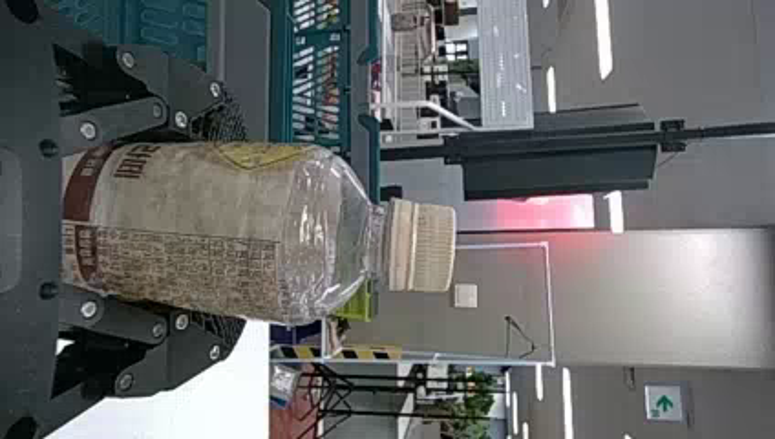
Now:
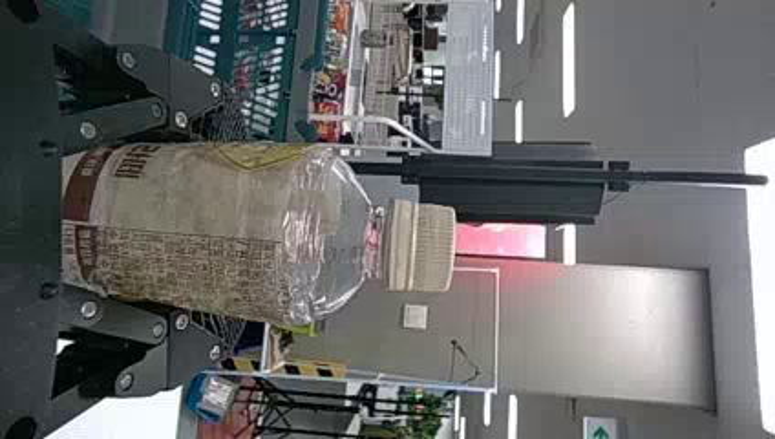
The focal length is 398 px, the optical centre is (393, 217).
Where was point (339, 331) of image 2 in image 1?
[391, 316]
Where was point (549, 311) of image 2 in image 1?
[602, 282]
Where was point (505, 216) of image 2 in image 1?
[554, 188]
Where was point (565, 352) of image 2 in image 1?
[623, 321]
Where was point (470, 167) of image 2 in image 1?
[514, 142]
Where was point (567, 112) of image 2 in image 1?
[604, 74]
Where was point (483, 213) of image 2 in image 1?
[531, 186]
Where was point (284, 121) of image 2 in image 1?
[347, 115]
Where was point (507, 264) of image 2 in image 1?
[555, 236]
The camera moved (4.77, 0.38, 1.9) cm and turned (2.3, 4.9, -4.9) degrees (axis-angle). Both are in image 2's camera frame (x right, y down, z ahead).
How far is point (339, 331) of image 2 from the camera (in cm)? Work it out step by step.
In image 1: (391, 316)
Lens distortion: small
Without the rotation = (391, 316) rotated by (-2.3, -4.9, 4.9) degrees = (347, 332)
Parallax in x = 347 - 339 = 8 px, too small to triangulate
Depth ~ 222.1 cm
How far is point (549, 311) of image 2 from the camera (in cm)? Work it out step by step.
In image 1: (602, 282)
Lens distortion: small
Without the rotation = (602, 282) rotated by (-2.3, -4.9, 4.9) degrees = (555, 311)
Parallax in x = 555 - 549 = 6 px, too small to triangulate
Depth ~ 213.4 cm
